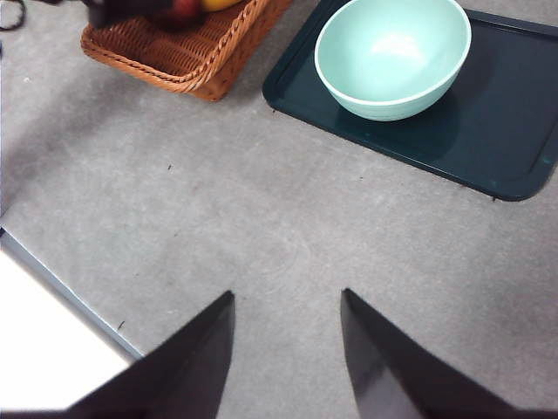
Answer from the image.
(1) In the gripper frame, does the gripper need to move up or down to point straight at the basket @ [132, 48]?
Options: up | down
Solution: up
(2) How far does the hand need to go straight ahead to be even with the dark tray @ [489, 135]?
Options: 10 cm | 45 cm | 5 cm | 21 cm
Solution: 21 cm
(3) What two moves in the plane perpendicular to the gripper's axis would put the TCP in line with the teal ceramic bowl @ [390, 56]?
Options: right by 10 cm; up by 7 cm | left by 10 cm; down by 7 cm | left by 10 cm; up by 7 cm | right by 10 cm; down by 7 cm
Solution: right by 10 cm; up by 7 cm
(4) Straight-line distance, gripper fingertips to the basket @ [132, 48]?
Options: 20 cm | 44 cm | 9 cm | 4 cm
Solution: 44 cm
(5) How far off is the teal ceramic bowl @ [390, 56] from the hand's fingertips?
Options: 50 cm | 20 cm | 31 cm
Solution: 31 cm
